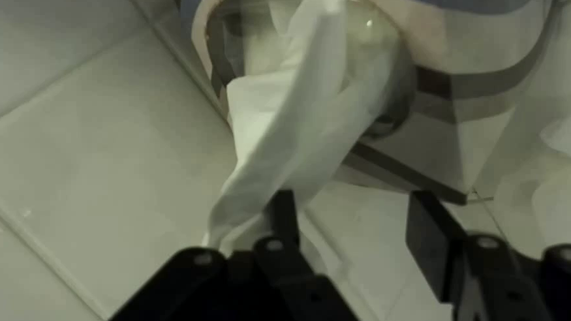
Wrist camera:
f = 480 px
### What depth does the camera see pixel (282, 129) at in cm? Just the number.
15.1

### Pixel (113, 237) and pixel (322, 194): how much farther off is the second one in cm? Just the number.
7.7

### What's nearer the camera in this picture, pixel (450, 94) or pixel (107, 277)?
pixel (450, 94)

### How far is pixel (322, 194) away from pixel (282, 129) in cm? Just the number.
13.9

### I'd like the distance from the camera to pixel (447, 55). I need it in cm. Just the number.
14.2

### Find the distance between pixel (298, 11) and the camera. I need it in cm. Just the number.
15.3

